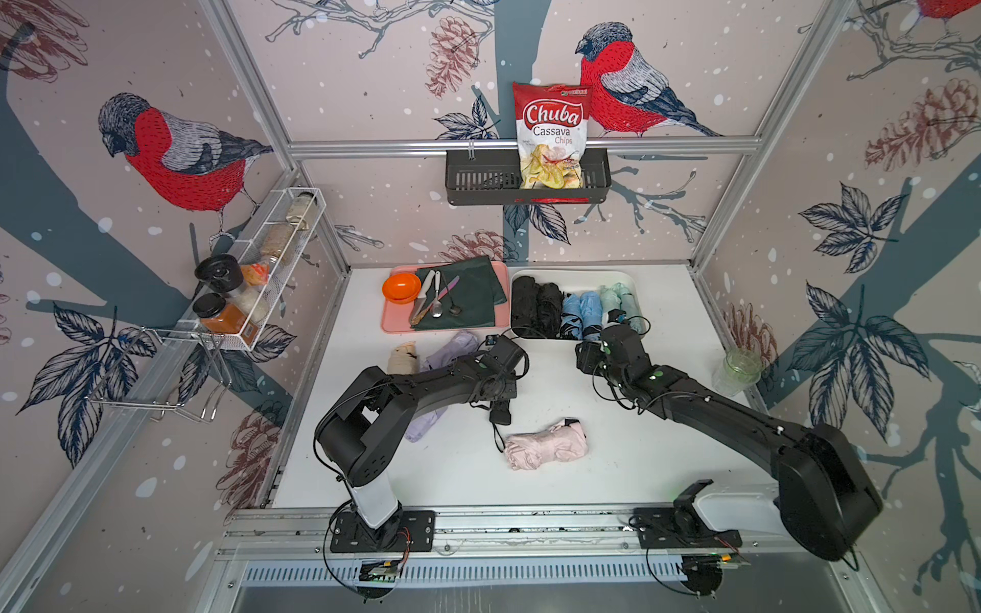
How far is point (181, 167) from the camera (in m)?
0.671
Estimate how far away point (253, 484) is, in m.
0.835
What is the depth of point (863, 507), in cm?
43.0
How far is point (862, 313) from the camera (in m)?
0.707
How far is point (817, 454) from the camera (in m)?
0.470
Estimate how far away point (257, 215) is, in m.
0.845
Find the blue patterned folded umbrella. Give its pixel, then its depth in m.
(572, 310), 1.049 m
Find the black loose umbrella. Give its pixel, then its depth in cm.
(547, 299), 105.0 cm
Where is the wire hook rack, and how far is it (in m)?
(165, 373), 0.582 m
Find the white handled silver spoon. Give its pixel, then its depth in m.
(436, 308), 1.121 m
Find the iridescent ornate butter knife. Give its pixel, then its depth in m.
(422, 314), 1.099 m
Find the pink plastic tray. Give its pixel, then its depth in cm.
(408, 268), 122.0 cm
